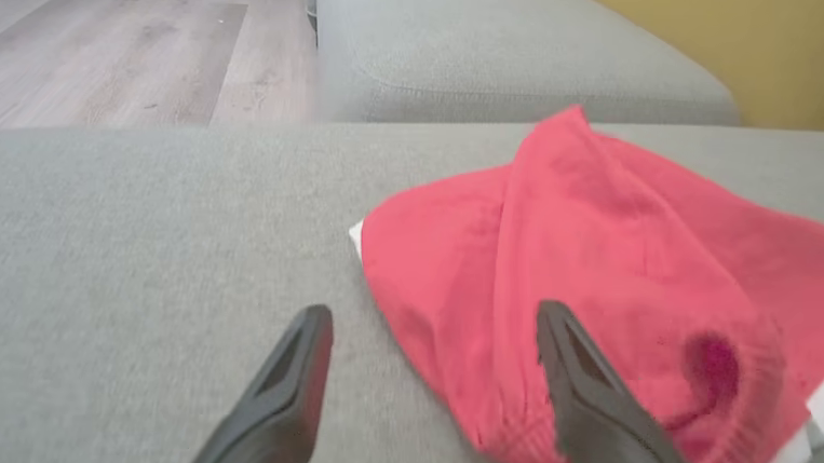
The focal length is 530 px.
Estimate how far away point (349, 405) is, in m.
0.209
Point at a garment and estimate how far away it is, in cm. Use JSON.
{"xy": [687, 270], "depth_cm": 20.7}
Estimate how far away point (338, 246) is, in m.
0.284
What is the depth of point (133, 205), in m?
0.304
